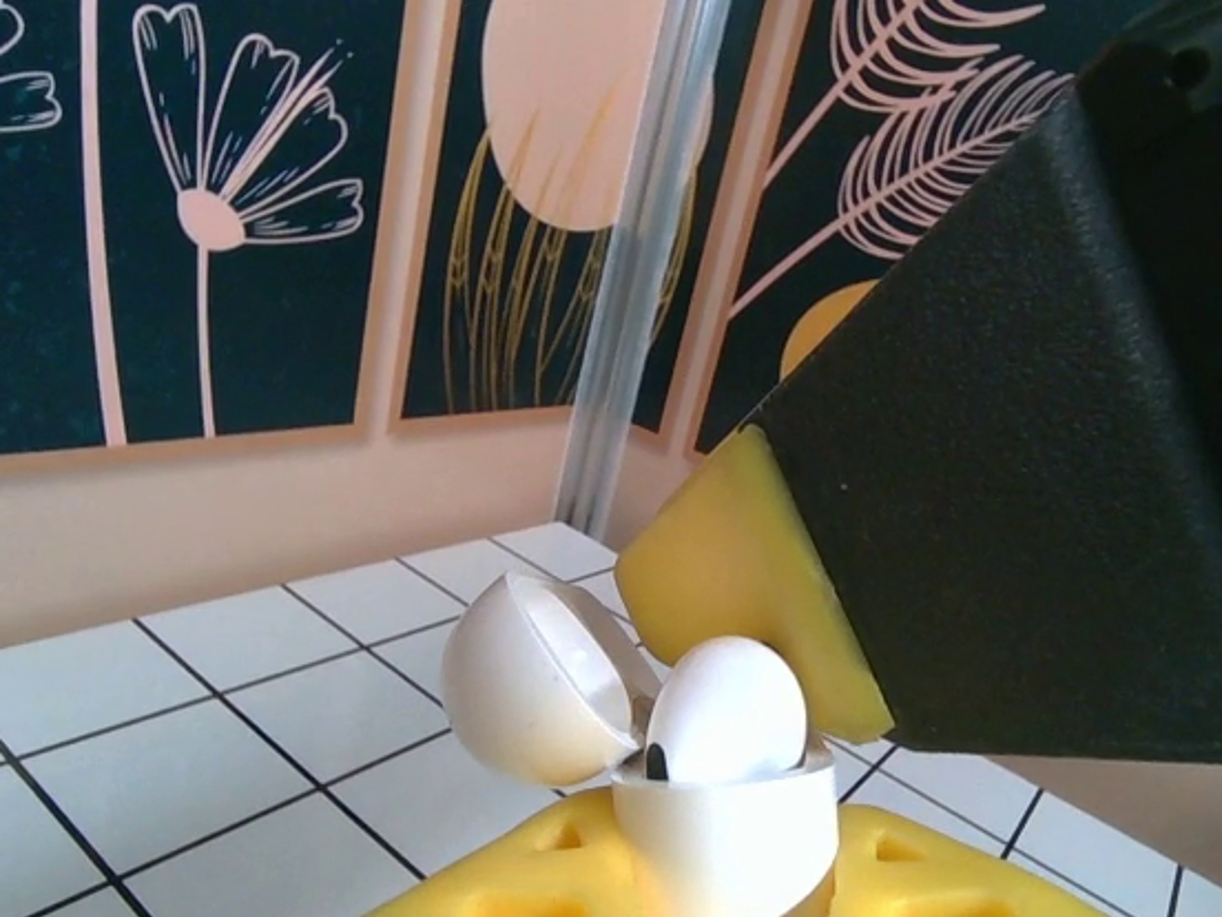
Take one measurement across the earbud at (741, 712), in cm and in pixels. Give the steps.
Real span ≈ 1.5 cm
Edges: (654, 712), (806, 712)
Apparent span = 806 - 654 = 152 px
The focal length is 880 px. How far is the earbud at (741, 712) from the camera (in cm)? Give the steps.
Depth = focal length × real span / apparent span = 880 × 1.5 / 152 = 8.7 cm
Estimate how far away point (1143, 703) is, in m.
0.08
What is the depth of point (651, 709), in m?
0.09
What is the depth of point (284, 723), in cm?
49.6
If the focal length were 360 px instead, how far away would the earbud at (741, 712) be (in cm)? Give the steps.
Depth = focal length × real span / apparent span = 360 × 1.5 / 152 = 3.6 cm
